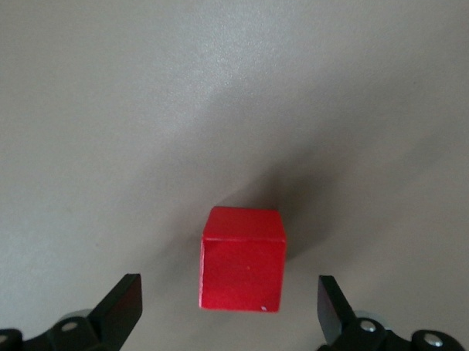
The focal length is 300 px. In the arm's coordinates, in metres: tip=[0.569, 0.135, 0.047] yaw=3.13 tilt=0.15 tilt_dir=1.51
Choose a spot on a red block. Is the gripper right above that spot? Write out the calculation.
Red block: at (244, 241)
Spot straight below the gripper: (230, 281)
Gap right in the image ≈ 0.008 m
Gap up in the image ≈ 0.023 m
Image right, in the arm's axes = (cos(yaw), sin(yaw)) = (cos(3.13), sin(3.13)) = (-1.000, 0.012)
Image up, in the arm's axes = (-sin(yaw), cos(yaw)) = (-0.012, -1.000)
Move = gap right × image right + gap up × image up = 0.008 × (-1.000, 0.012) + 0.023 × (-0.012, -1.000) = (-0.008, -0.023) m
New position = tip + move = (0.569, 0.135) + (-0.008, -0.023) = (0.561, 0.112) m
Distance to move = √((-0.008)² + (-0.023)²) = 0.024 m
Lined up (within 0.02 m)? 0.024 ≥ 0.02, so no
